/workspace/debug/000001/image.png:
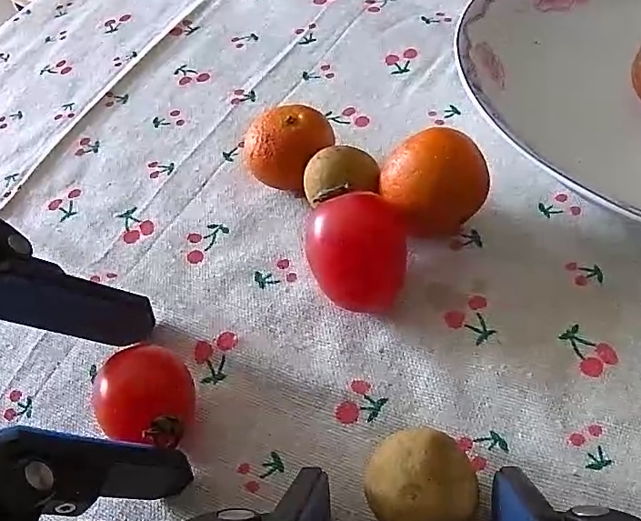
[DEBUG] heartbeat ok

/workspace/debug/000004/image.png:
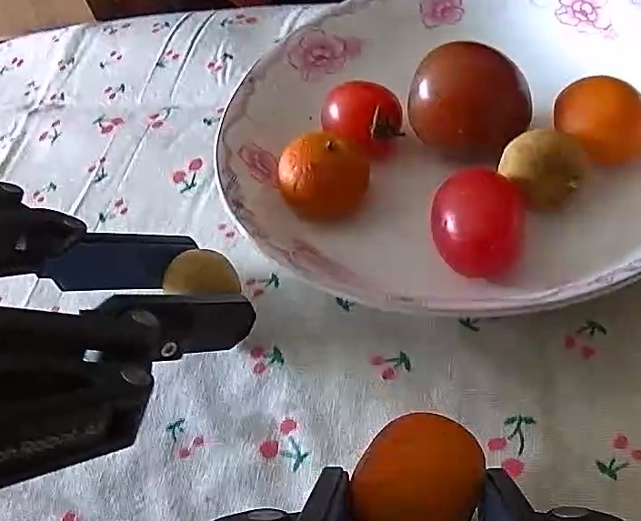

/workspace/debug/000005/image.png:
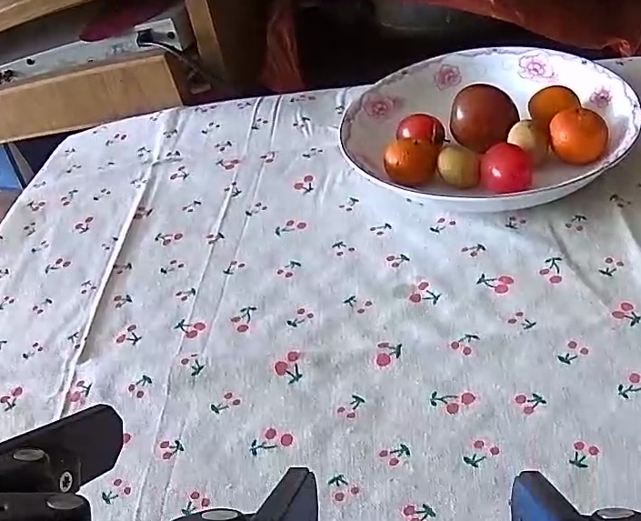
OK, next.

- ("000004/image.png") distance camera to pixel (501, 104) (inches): 8.3
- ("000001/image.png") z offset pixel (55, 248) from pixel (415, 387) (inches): 2.1
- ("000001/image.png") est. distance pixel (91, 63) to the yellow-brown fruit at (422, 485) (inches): 10.5
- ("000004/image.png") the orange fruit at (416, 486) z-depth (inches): 4.9
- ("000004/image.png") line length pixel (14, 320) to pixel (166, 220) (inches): 4.9
